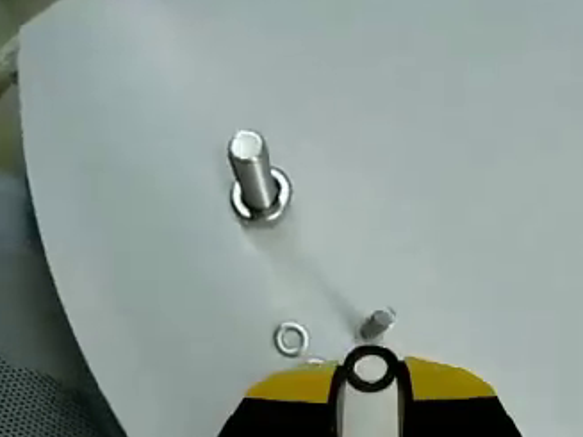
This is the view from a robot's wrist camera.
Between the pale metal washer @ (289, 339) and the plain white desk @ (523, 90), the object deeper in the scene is the plain white desk.
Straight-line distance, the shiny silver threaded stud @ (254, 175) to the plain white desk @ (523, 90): 247 mm.
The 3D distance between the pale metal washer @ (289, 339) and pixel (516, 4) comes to 413 mm.
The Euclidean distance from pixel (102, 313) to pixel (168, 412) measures 74 mm.
